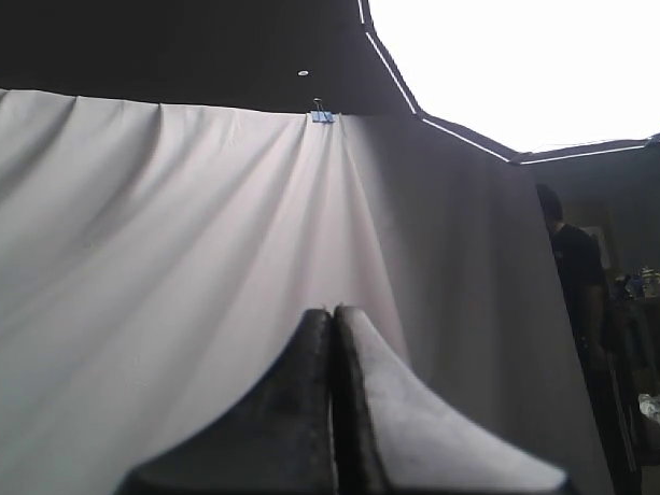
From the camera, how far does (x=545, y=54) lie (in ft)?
2.280

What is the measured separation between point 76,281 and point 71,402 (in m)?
0.184

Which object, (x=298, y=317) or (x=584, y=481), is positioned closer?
(x=298, y=317)

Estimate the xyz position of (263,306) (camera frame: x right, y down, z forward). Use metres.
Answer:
(-0.120, 0.105, 0.955)

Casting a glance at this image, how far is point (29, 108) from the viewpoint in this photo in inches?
35.16

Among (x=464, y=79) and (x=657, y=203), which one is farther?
(x=657, y=203)

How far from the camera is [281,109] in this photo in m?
1.068

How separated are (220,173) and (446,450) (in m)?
0.956

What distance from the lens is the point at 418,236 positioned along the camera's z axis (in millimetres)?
1133

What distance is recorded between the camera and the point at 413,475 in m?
0.056

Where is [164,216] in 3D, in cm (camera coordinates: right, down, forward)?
(-29.0, -5.4, 92.6)

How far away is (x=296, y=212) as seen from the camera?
1016mm

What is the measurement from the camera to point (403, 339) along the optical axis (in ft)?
3.478

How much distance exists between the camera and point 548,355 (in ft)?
3.931

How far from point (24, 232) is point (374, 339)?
0.889 meters

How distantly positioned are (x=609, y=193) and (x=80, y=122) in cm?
392.4

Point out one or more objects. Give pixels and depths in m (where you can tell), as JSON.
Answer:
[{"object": "small clip", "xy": [323, 116], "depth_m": 1.083}, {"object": "person", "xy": [573, 270]}]
